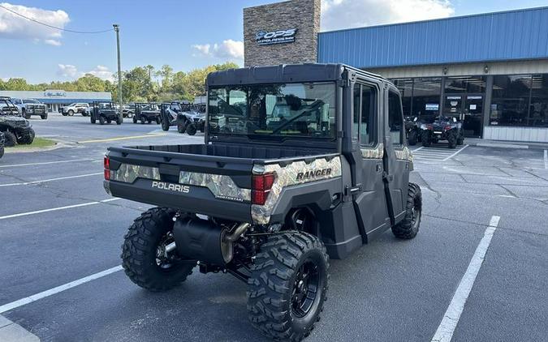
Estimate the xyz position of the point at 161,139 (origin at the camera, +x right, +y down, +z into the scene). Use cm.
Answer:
(-586, -163, 2134)

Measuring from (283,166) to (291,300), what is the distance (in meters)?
1.03

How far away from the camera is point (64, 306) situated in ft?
12.1

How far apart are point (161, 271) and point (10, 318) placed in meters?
1.28

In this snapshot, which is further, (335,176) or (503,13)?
(503,13)

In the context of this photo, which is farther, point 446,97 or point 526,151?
point 446,97

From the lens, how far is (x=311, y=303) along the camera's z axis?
133 inches

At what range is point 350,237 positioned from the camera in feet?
12.7

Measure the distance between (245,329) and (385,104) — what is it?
274 cm

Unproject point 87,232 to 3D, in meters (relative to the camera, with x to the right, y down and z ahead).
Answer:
(-2.67, 0.89, 5.84)

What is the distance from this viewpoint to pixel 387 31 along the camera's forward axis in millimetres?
24062

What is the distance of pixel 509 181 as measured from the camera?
1105 centimetres

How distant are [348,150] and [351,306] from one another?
146cm

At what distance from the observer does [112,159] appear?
366 cm

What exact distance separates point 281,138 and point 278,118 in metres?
0.21

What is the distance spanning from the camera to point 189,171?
3.09 meters

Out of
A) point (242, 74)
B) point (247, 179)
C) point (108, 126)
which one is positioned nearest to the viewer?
point (247, 179)

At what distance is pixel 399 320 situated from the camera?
3.54 m

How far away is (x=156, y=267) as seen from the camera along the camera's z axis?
3.96 metres

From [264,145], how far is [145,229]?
1466mm

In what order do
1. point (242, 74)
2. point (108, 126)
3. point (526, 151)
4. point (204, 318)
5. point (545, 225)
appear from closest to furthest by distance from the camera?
point (204, 318) → point (242, 74) → point (545, 225) → point (526, 151) → point (108, 126)

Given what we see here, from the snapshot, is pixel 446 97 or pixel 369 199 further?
pixel 446 97

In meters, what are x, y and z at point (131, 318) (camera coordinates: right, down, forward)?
(-1.23, 1.27, 3.53)
